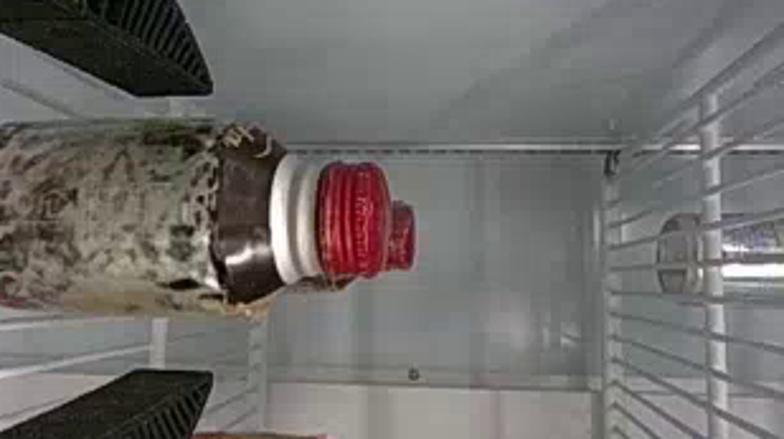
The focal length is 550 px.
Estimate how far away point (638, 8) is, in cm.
21.4
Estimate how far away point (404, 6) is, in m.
0.215
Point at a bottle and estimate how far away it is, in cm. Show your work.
Pixel: (128, 216)
Endpoints: (169, 120), (169, 313)
Span in pixels = 313 - 120 = 193 px
Physical span ≈ 5.8 cm
Distance from the camera = focal length × physical span / span in pixels = 550 × 5.8 / 193 = 16.5 cm
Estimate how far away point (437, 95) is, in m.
0.317
